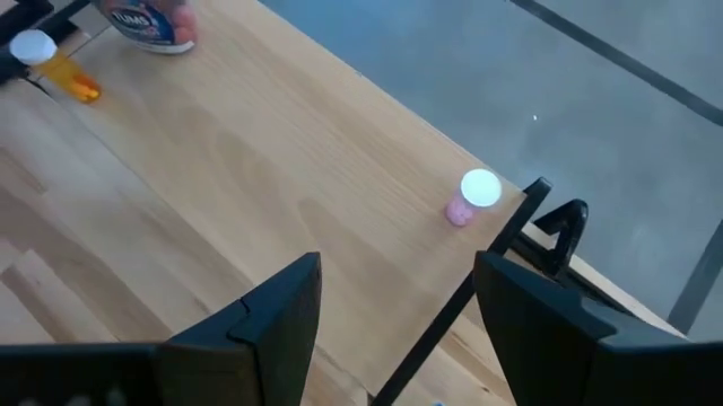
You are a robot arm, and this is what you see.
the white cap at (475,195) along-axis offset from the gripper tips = 12.9 cm
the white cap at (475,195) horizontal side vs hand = right
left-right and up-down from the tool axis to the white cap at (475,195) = 5.8 cm to the right, then 2.3 cm down
